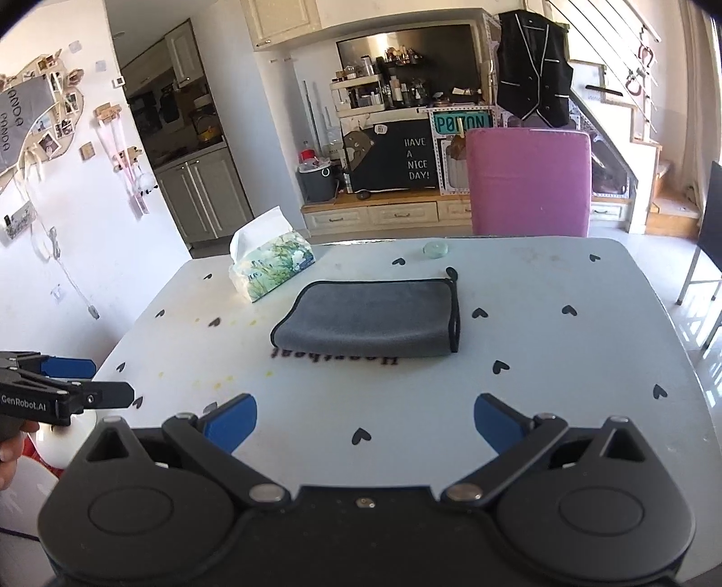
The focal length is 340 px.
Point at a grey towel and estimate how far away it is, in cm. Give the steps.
Pixel: (352, 319)
Endpoints: (279, 323), (458, 311)
Span in pixels = sqrt((458 - 279)^2 + (323 - 311)^2) = 179 px
Physical span: about 29.9 cm
Depth = focal length * physical span / span in pixels = 340 * 29.9 / 179 = 56.8 cm
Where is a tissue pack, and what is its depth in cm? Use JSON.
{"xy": [269, 251], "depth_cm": 67.9}
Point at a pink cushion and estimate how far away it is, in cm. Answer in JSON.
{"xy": [530, 178], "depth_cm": 161.9}
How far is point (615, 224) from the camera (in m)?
1.87
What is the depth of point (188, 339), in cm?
62.8
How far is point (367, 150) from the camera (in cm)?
205.9
